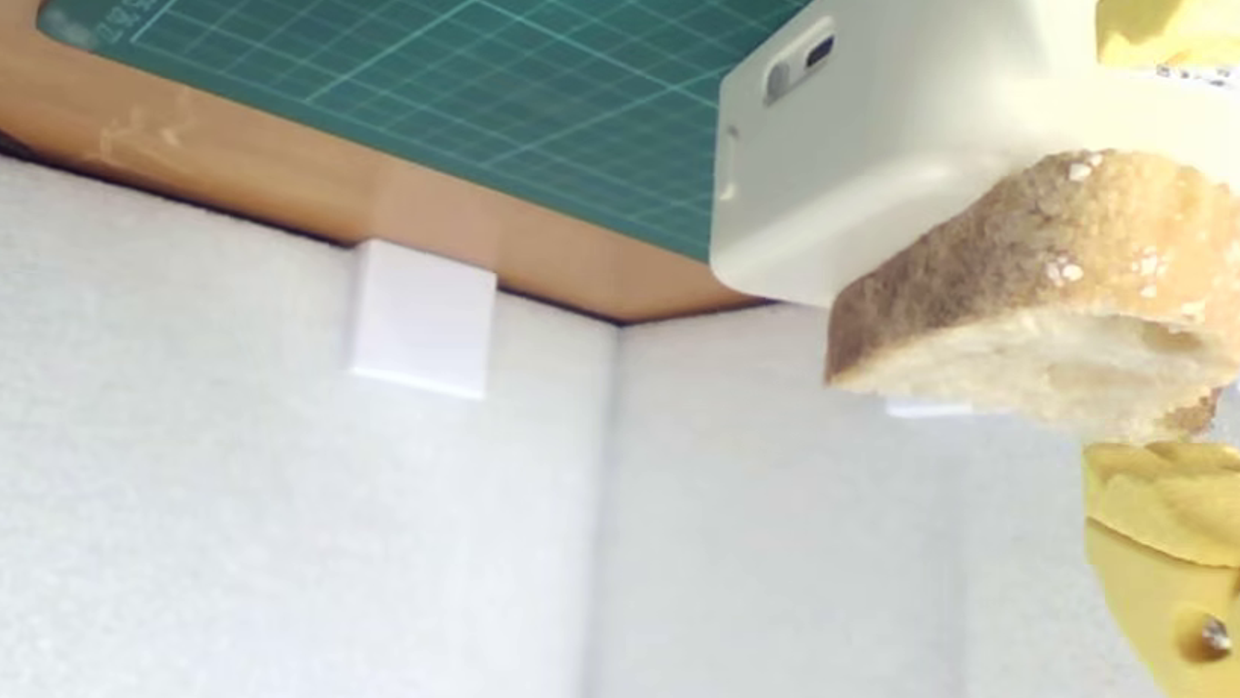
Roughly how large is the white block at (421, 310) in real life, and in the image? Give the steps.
True size ~ 6.3 cm
Opposite edges: (407, 384), (433, 255)
Size in pixels = sqrt((433 - 407)**2 + (384 - 255)**2) = 132 px
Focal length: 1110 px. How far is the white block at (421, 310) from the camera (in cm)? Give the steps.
Depth = focal length * true size / size in pixels = 1110 * 6.3 / 132 = 53.0 cm
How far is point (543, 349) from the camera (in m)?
0.57
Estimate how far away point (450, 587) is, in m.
0.52
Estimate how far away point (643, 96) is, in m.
0.34
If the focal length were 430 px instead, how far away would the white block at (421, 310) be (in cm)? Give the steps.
Depth = focal length * true size / size in pixels = 430 * 6.3 / 132 = 20.5 cm
